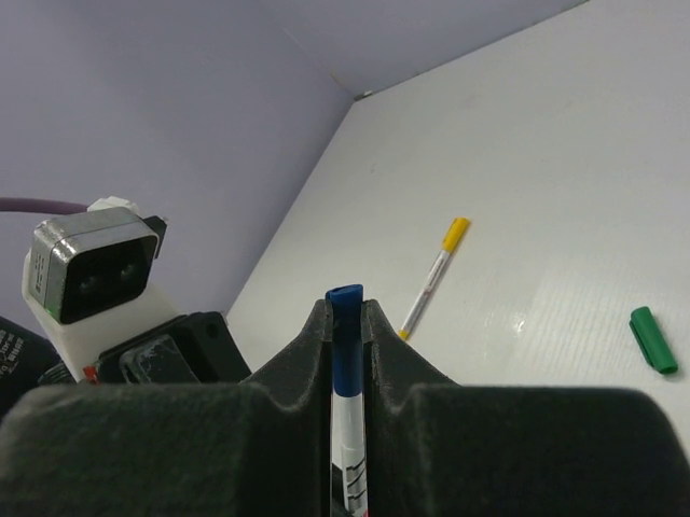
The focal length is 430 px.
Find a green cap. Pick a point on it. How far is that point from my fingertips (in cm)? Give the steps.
Where the fingertips would meet: pixel (348, 309), depth ≈ 15.0 cm
Green cap: pixel (652, 344), depth ≈ 25.0 cm
Forward = object depth - fingertip depth = 25.0 - 15.0 = 10.0 cm
Right of the fingertips ≈ 18.1 cm
Down from the fingertips ≈ 3.2 cm
Total distance = sqrt(forward^2 + right^2 + down^2) = sqrt(10.0^2 + 18.1^2 + 3.2^2) = 20.9 cm
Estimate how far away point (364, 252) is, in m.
0.558
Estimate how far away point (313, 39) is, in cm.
83.8
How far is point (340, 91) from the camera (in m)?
0.928
